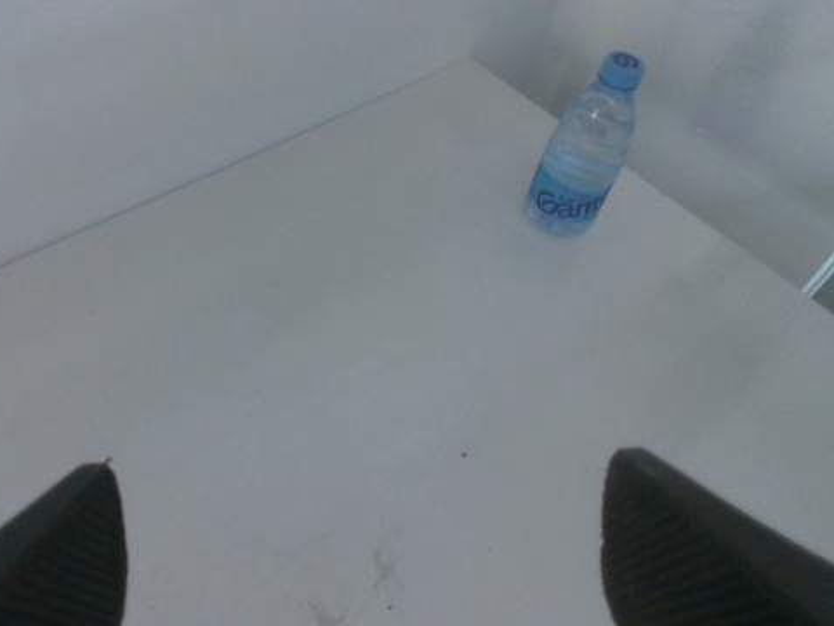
i wonder if the bottle is wider than 1.3 in
A: Yes B: No

A

So how far away from us is the bottle in this picture?
A: 45 in B: 24 in

B

how long is the bottle actually, not in the image
A: 6 in B: 9 in

A

